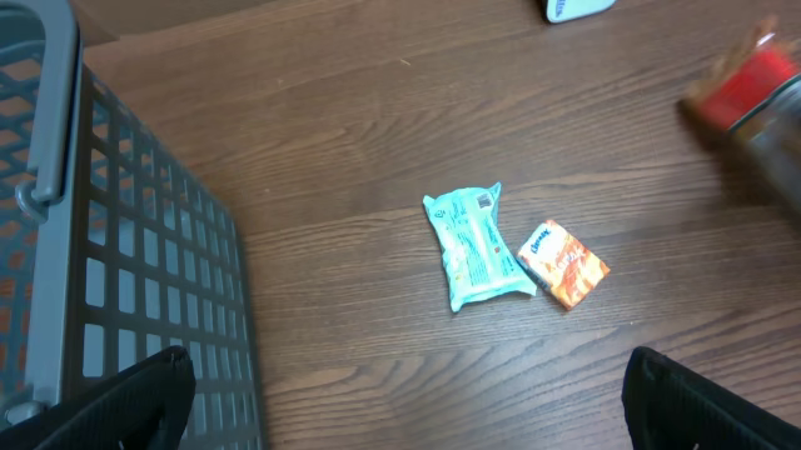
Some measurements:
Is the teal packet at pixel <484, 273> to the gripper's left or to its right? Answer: right
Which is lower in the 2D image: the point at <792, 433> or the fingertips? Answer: the point at <792, 433>
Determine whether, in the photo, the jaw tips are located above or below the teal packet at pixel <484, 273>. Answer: below
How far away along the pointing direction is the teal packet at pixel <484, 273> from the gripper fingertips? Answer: 10.3 in
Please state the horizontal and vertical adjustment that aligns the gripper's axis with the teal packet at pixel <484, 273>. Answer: 3.1 in right; 5.6 in down
